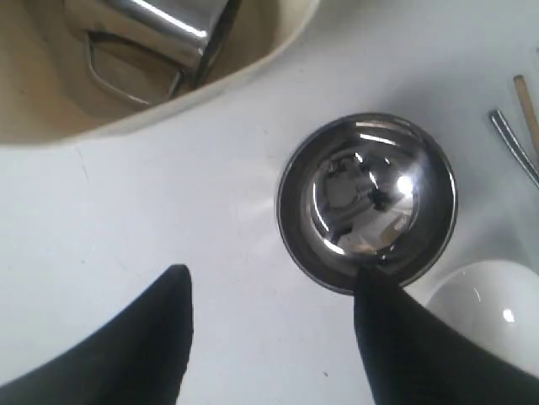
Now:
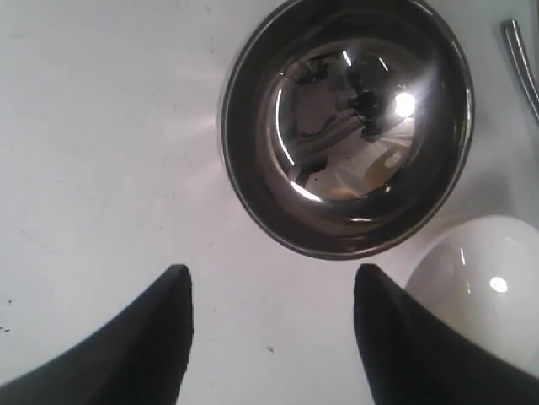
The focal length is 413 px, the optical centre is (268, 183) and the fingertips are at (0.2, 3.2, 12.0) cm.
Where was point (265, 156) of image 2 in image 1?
[307, 226]
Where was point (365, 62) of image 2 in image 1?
[372, 158]
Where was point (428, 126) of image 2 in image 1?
[423, 200]
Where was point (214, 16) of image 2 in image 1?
[270, 134]
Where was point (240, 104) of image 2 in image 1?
[288, 193]
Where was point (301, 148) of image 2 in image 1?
[333, 219]
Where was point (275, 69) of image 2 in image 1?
[312, 168]
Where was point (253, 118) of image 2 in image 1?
[298, 201]
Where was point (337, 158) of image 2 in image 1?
[359, 224]
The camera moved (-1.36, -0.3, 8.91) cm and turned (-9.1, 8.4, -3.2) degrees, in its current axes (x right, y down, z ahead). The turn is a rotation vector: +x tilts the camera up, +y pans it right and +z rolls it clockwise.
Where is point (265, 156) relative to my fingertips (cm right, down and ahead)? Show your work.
Same point in image 1: (307, 226)
Lens distortion: small
With the camera's turn undone = (307, 226) rotated by (9.1, -8.4, 3.2) degrees = (246, 161)
Disparity in x = 246 − 265 = -19 px
Pixels from centre = 246 − 268 = -22 px
Depth = (focal length × move right − pixels from centre × move ahead) ÷ disparity = (413 × (-1.36) − (-22) × 8.91) ÷ (-19) = (-561.68 − (-196.02)) ÷ (-19) = -365.66 ÷ (-19) = 19.2 cm
Right of the camera = (x − centre x) × depth ÷ focal length = (265 − 268) × 19.2 ÷ 413 = -0.1 cm
Down from the camera = (y − centre y) × depth ÷ focal length = (156 − 183) × 19.2 ÷ 413 = -1.3 cm
Offset = (right, down, depth) − fingertips = (-0.1, -1.3, 19.2) − (0.2, 3.2, 12.0) = (-0.3, -4.5, 7.2) cm
Would closing now pinch that exact spot? no
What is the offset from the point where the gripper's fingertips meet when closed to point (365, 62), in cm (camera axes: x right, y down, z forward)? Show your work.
Same point in image 1: (372, 158)
Lens distortion: small
With the camera's turn undone = (372, 158) rotated by (9.1, -8.4, 3.2) degrees = (314, 97)
Disparity in x = 314 − 365 = -51 px
Pixels from centre = 314 − 268 = 46 px
Depth = (focal length × move right − pixels from centre × move ahead) ÷ disparity = (413 × (-1.36) − 46 × 8.91) ÷ (-51) = (-561.68 − 409.86) ÷ (-51) = -971.54 ÷ (-51) = 19.0 cm
Right of the camera = (x − centre x) × depth ÷ focal length = (365 − 268) × 19.0 ÷ 413 = 4.5 cm
Down from the camera = (y − centre y) × depth ÷ focal length = (62 − 183) × 19.0 ÷ 413 = -5.6 cm
Offset = (right, down, depth) − fingertips = (4.5, -5.6, 19.0) − (0.2, 3.2, 12.0) = (4.3, -8.8, 7.0) cm
Would closing now pinch that exact spot? no
